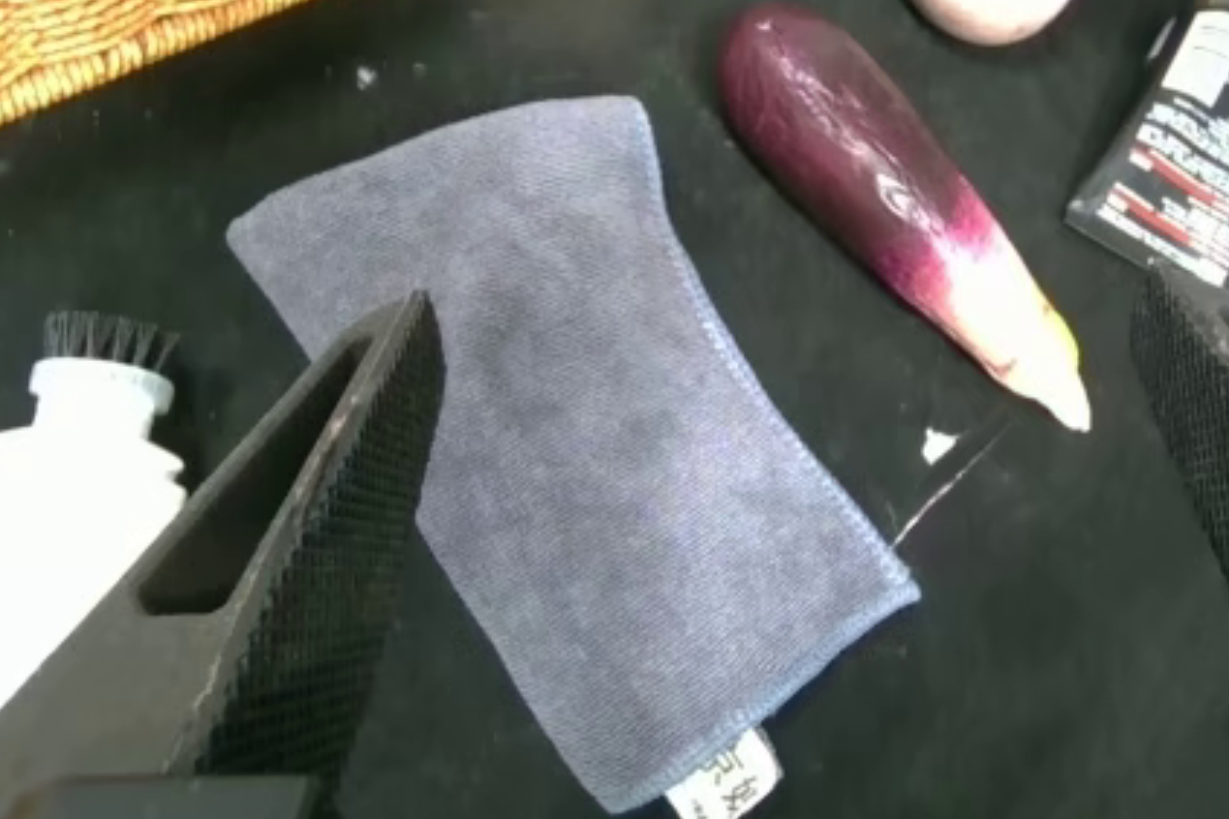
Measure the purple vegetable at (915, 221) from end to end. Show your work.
Actual size ≈ 17.1 cm
Edges: (735, 21), (1089, 414)
Apparent size = sqrt((1089 - 735)^2 + (414 - 21)^2) = 529 px
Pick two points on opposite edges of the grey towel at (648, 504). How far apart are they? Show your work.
Actual size ≈ 16.7 cm
Edges: (412, 139), (778, 705)
Apparent size = sqrt((778 - 412)^2 + (705 - 139)^2) = 674 px
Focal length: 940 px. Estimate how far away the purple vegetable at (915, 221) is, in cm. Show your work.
Distance = focal length * actual size / apparent size = 940 * 17.1 / 529 = 30.4 cm
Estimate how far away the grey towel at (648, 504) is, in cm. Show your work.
Distance = focal length * actual size / apparent size = 940 * 16.7 / 674 = 23.3 cm
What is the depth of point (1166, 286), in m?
0.114
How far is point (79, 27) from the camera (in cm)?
22.2
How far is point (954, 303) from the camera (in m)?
0.289
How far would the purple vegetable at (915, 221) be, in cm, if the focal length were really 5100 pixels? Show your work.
Distance = focal length * actual size / apparent size = 5100 * 17.1 / 529 = 164.9 cm
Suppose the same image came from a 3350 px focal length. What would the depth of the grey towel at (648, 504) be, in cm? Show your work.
Distance = focal length * actual size / apparent size = 3350 * 16.7 / 674 = 83.0 cm
